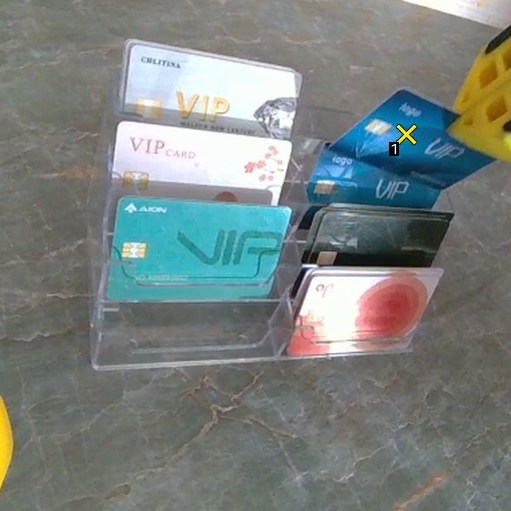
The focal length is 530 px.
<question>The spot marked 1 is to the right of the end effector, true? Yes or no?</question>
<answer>yes</answer>
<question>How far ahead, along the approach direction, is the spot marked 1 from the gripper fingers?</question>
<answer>18.1 cm ahead.</answer>
